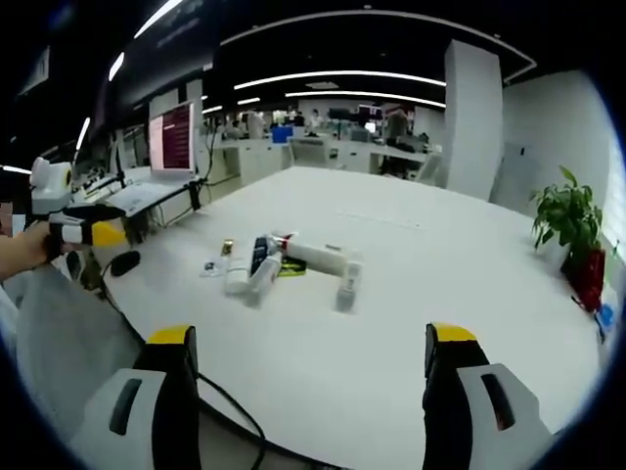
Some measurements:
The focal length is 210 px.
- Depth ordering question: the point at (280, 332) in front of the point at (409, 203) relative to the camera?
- Yes.
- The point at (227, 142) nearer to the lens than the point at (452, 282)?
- No.
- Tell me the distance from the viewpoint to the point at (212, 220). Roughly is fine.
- 23 inches.
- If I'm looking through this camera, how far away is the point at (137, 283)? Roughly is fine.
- 13 inches.
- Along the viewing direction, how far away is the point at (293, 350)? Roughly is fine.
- 10 inches.
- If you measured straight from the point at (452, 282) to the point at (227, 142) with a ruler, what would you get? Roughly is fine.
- 166 inches.
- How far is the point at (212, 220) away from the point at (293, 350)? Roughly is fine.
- 19 inches.
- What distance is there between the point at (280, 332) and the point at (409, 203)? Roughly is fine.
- 27 inches.
